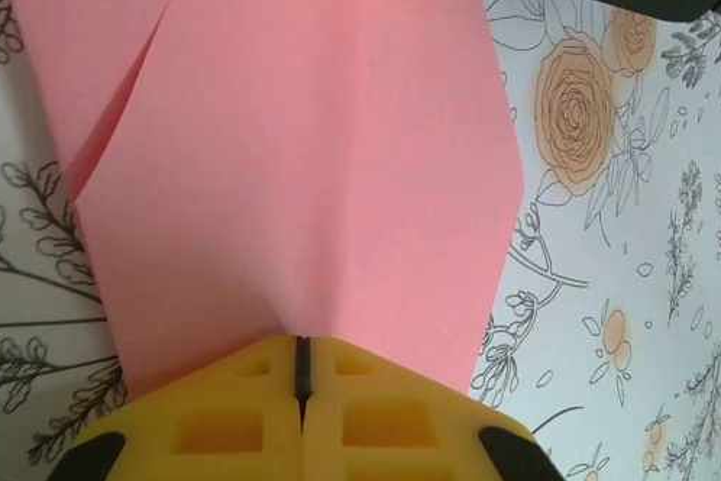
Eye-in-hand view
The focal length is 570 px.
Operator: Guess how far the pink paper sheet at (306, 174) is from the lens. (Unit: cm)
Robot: about 9.5 centimeters
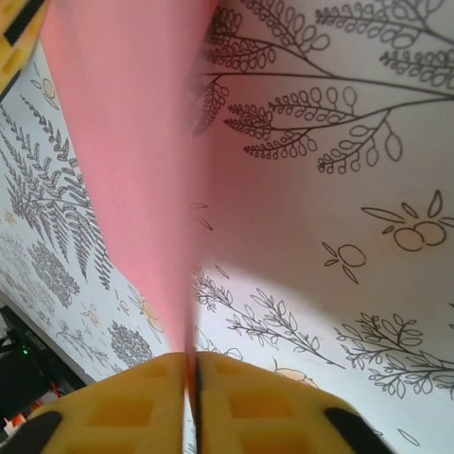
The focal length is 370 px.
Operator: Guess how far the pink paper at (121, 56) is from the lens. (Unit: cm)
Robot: about 10.0 centimeters
